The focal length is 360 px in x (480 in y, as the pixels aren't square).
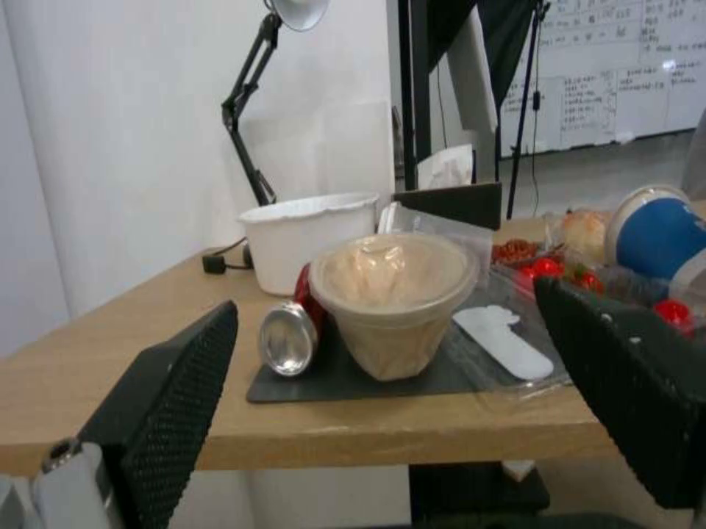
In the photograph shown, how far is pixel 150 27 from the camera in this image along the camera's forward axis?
808 mm

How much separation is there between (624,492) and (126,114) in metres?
1.666

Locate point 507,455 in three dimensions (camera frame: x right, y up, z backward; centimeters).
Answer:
(10.4, -9.2, -23.9)

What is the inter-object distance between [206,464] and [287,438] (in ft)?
0.213

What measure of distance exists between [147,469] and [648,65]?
10.517ft

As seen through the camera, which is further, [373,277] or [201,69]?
[201,69]

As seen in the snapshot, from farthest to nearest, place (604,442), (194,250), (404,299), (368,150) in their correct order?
(194,250) → (368,150) → (404,299) → (604,442)

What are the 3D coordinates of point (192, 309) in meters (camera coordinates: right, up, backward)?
(-0.230, -0.040, -0.514)

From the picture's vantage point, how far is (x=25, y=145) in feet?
2.687

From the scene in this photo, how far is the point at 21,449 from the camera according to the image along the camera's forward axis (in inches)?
11.09

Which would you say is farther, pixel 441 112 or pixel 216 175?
pixel 441 112

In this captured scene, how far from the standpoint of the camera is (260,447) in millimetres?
256

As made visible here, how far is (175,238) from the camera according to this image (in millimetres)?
909

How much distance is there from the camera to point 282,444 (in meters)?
0.254

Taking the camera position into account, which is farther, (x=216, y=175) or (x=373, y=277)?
(x=216, y=175)

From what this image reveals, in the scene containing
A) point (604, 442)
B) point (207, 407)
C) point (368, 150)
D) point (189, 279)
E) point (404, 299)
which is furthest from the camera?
point (368, 150)

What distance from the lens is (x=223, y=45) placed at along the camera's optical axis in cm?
80.8

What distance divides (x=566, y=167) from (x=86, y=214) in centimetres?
297.9

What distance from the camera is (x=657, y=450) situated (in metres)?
0.070

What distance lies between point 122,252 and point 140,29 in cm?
41.2

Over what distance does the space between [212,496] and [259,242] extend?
0.816m

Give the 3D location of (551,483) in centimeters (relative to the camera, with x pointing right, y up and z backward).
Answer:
(67.4, -53.6, -120.4)

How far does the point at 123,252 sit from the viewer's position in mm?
924
